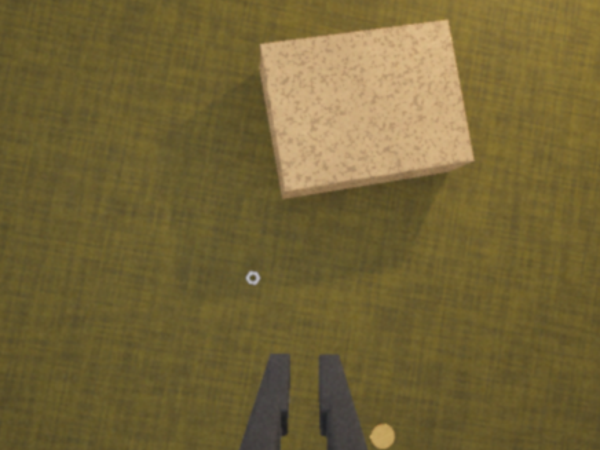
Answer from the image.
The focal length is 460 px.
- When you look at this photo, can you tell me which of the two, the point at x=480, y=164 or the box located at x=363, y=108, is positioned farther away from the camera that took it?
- I'd go with the point at x=480, y=164.
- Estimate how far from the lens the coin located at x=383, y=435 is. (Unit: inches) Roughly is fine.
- 15 in or so.
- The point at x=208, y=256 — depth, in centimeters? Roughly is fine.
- Somewhere near 39 cm.
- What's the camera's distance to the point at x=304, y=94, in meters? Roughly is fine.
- I'd estimate 0.35 m.
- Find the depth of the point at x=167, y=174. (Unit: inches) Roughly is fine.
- 15 in from the camera.
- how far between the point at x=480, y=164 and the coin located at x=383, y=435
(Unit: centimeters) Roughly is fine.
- It comes to 25 cm.
